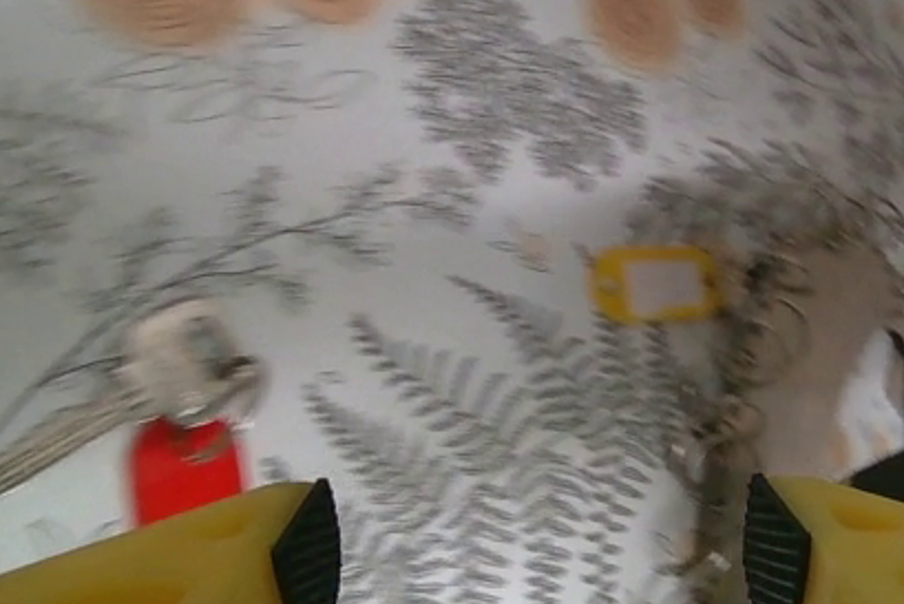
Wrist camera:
In the camera image, the yellow tag at <644, 284> is present on which side of the red tag at <182, 467>: left or right?
A. left
B. right
Answer: B
If you counted objects on each side of the photo's vertical midline, which side's count, right or left, would include the red tag at <182, 467>?
A. right
B. left
Answer: B
With depth measured from the camera, does `depth(the red tag at <182, 467>) > depth(the yellow tag at <644, 284>)` hold?
A. yes
B. no
Answer: B
